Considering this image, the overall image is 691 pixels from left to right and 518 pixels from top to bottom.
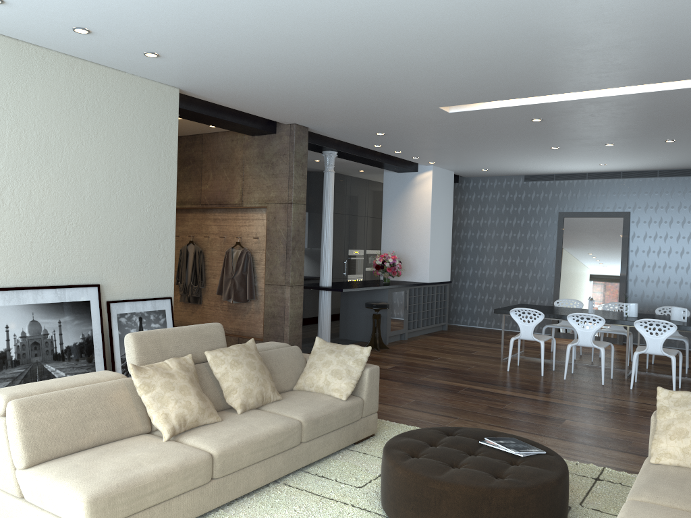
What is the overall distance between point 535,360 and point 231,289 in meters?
4.35

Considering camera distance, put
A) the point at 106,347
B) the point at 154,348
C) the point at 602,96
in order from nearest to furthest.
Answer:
the point at 154,348 → the point at 106,347 → the point at 602,96

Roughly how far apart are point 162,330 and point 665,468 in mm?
3065

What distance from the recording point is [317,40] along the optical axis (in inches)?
169

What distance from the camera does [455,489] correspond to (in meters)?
2.99

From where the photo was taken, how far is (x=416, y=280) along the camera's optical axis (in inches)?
419

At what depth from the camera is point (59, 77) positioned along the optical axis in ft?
15.6

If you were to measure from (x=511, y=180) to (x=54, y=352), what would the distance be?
9050 mm

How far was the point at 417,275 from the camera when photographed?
1064cm

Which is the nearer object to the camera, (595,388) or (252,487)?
(252,487)

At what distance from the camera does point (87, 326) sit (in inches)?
196

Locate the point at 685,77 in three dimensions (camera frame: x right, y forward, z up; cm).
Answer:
(277, 487, 148)

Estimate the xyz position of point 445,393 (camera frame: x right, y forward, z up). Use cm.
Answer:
(106, 635, -143)

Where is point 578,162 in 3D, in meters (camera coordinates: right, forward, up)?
(3.76, 9.64, 1.55)

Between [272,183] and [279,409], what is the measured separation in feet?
12.8

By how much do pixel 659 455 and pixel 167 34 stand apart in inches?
163

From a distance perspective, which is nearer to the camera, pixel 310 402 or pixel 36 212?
pixel 310 402

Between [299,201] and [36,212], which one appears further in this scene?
[299,201]

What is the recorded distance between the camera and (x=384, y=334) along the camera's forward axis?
31.0 ft

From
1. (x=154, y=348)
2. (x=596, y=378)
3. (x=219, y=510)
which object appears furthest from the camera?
(x=596, y=378)

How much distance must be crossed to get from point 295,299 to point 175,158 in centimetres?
241

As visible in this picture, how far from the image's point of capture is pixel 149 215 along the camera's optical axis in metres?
5.53

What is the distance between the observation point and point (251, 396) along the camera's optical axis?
13.4ft
